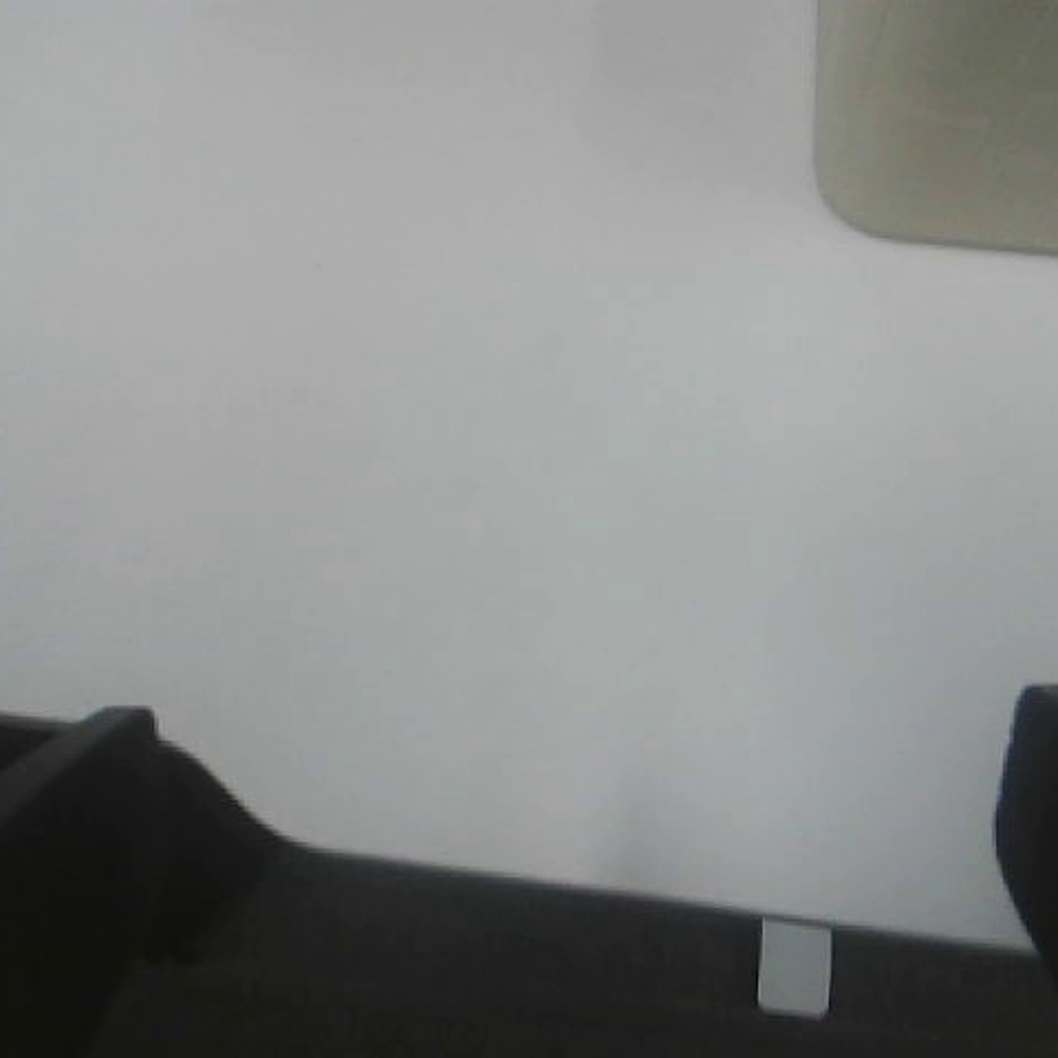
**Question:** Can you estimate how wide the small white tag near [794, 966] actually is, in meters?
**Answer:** 0.019 m

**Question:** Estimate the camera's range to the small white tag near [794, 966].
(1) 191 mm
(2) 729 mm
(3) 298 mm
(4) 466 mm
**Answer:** (3)

